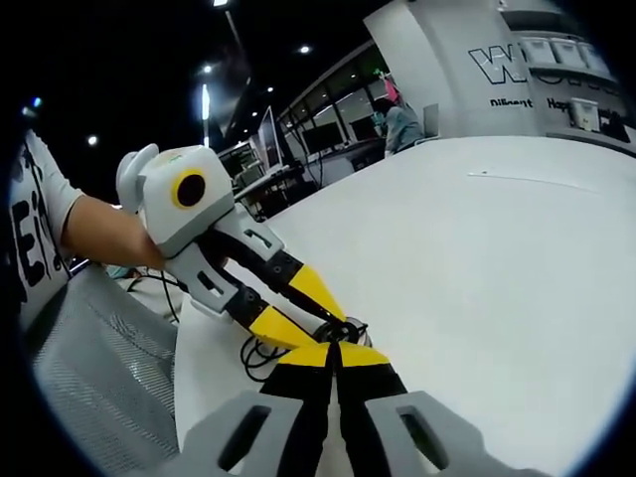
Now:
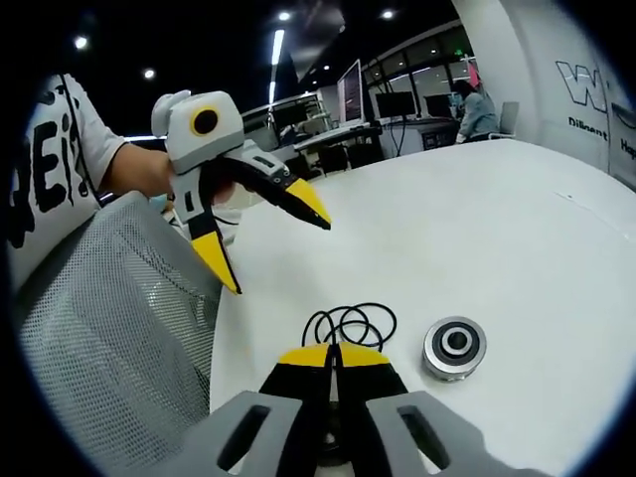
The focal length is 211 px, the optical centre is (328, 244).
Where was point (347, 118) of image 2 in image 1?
[270, 164]
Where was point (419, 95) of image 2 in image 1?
[345, 123]
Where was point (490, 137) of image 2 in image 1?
[415, 144]
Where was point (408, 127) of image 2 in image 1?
[337, 157]
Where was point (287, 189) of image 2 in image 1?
moved
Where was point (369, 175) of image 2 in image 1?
[291, 216]
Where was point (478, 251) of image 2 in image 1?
[376, 260]
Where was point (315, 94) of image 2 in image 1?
[248, 143]
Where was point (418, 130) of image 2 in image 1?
[347, 158]
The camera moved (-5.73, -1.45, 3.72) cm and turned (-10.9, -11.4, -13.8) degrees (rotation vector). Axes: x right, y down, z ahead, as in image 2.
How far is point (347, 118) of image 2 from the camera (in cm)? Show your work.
Same point in image 1: (270, 164)
Lens distortion: too large to triangulate
Depth: about 72.7 cm
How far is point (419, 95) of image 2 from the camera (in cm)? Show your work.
Same point in image 1: (345, 123)
Lens distortion: too large to triangulate
Depth: about 283.8 cm
